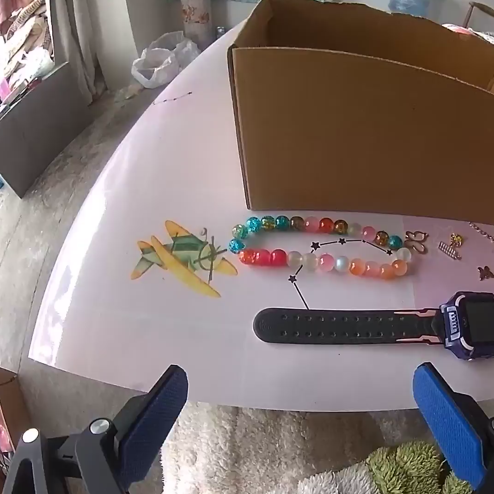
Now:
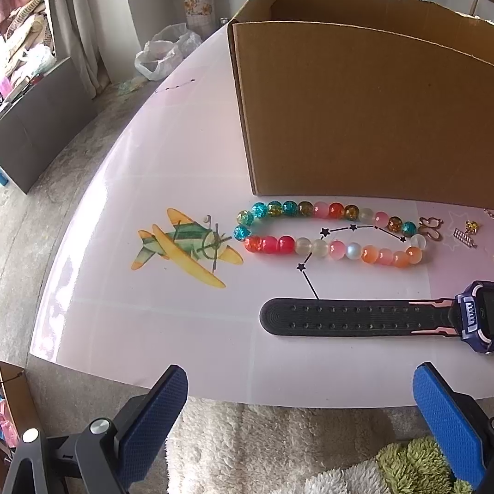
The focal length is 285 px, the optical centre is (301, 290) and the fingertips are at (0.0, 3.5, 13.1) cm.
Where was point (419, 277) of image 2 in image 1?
[404, 288]
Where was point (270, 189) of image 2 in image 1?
[264, 204]
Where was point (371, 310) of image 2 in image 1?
[358, 320]
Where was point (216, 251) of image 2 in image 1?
[212, 262]
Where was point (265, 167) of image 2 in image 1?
[259, 184]
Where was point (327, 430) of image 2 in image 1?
[317, 434]
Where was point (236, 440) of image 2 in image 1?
[230, 443]
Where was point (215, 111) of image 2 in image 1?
[211, 125]
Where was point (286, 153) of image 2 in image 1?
[275, 170]
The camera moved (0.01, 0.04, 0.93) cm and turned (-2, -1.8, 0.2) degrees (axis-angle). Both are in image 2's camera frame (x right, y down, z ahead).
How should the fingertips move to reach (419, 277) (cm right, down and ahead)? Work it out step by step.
Same point in image 1: (404, 288)
Lens distortion: small
With the camera's turn undone = (404, 288) rotated by (2, 1.8, -0.2) degrees = (414, 278)
Shift in x = 414 - 419 = -5 px, too small to triangulate
Estimated depth ≈ 15.5 cm
Right of the camera ≈ 6.9 cm
Down from the camera ≈ -0.8 cm
Offset = (right, down, depth) - fingertips = (6.9, -0.8, 15.5) - (0.0, 3.5, 13.1) = (6.9, -4.3, 2.4) cm
If I closed now, would that point be between the fingertips? no
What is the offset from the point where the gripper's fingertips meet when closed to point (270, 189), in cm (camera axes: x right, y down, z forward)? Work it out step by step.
Same point in image 1: (264, 204)
Lens distortion: small
With the camera's turn undone = (264, 204) rotated by (2, 1.8, -0.2) degrees = (272, 193)
Shift in y = 193 - 189 = 4 px, too small to triangulate
Estimated depth ≈ 16.6 cm
Right of the camera ≈ -1.9 cm
Down from the camera ≈ -6.2 cm
Offset = (right, down, depth) - fingertips = (-1.9, -6.2, 16.6) - (0.0, 3.5, 13.1) = (-1.9, -9.7, 3.5) cm
If I closed now, would that point be between the fingertips? no
